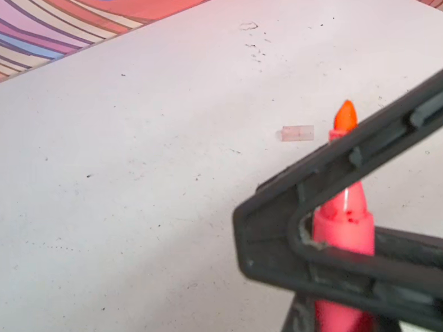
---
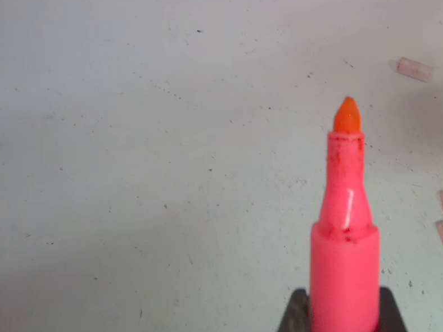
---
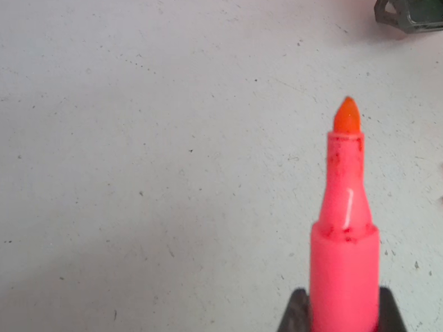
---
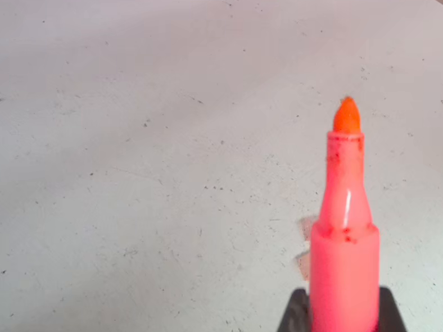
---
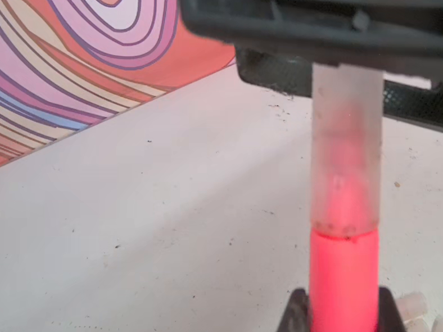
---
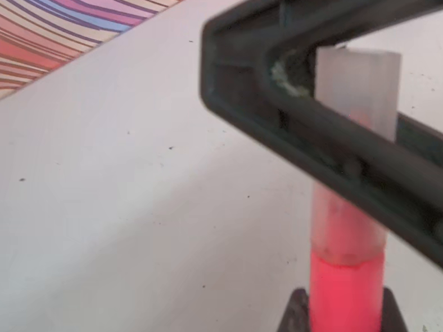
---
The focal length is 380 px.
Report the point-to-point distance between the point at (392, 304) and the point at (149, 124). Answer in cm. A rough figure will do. 37 centimetres
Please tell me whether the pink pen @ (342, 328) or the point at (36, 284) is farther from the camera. the point at (36, 284)
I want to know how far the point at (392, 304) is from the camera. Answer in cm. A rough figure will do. 7 centimetres
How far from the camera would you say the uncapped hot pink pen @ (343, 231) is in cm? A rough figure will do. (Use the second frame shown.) 7 centimetres
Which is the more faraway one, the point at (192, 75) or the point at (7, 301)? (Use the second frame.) the point at (192, 75)
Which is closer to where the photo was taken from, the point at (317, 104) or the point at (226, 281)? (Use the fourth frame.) the point at (226, 281)
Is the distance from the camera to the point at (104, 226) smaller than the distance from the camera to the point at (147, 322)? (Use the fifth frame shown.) no
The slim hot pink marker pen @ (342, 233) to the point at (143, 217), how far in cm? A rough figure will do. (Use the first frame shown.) 33 centimetres
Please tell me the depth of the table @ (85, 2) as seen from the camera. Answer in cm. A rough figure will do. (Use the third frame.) 31 centimetres
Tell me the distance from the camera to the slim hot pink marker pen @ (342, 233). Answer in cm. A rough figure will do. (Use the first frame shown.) 8 centimetres
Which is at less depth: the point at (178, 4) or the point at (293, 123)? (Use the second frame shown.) the point at (293, 123)
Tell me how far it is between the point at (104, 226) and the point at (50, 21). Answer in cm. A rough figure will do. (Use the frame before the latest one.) 27 centimetres
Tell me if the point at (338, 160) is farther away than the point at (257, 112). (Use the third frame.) no
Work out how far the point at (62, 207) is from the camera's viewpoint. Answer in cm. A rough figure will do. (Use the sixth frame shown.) 39 centimetres
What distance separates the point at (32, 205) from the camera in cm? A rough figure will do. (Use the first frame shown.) 43 centimetres
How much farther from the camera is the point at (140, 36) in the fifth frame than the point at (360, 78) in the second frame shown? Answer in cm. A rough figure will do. 28 centimetres
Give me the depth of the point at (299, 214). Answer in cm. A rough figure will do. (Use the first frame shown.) 9 centimetres
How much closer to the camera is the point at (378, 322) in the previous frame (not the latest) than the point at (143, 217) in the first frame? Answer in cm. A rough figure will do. 32 centimetres
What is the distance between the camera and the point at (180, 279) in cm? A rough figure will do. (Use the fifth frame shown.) 37 centimetres
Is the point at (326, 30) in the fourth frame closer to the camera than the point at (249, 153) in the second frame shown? no
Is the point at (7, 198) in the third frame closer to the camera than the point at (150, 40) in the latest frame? yes
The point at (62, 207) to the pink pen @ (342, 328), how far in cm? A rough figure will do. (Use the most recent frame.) 36 centimetres
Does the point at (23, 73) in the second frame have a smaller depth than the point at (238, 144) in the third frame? no
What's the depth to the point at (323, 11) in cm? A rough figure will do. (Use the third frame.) 32 centimetres
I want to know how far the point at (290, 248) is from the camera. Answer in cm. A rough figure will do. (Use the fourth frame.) 28 centimetres
